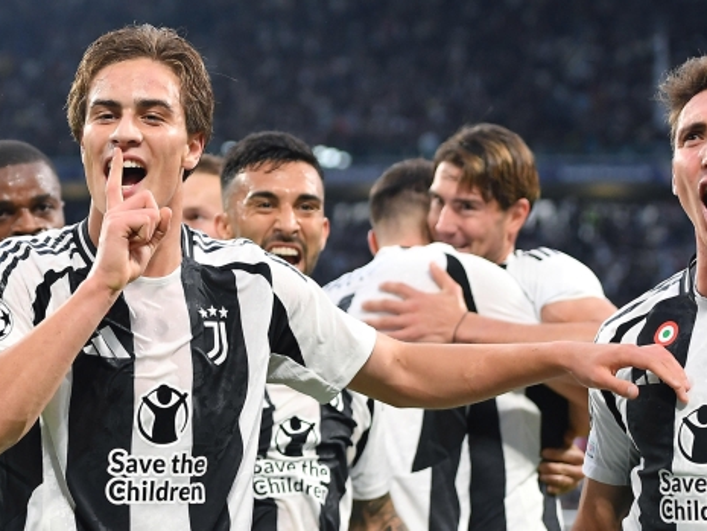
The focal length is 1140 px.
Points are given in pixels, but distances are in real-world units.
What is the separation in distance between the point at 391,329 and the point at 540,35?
2154 cm

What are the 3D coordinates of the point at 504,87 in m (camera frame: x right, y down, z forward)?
(3.16, -3.74, 24.04)

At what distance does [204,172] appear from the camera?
5871 mm

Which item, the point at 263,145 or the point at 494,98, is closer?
the point at 263,145

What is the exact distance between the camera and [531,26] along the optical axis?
24.8 meters

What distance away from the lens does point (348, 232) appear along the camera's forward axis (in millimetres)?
23579

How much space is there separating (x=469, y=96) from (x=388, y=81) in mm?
1958

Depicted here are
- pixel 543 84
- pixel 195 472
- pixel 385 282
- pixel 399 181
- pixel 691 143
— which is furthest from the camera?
pixel 543 84

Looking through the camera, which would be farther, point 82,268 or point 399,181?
point 399,181

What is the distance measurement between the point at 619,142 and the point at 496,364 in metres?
20.1

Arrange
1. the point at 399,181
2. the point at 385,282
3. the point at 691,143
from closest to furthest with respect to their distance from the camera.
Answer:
the point at 691,143
the point at 385,282
the point at 399,181

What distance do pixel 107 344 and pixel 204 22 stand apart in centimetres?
2564

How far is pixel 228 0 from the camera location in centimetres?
2766

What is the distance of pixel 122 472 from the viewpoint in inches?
110

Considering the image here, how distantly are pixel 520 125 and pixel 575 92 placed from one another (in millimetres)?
1594

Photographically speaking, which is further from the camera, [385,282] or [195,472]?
[385,282]

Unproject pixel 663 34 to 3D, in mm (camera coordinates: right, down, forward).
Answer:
(6329, -4716, 23370)

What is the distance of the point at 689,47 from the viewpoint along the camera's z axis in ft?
75.0

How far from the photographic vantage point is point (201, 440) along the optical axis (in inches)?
114

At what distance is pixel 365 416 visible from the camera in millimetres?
4235

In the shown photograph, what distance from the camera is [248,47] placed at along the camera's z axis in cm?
2646

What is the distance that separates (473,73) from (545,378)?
21.9 m

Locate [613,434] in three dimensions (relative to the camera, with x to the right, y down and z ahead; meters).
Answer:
(0.79, 0.51, 3.47)
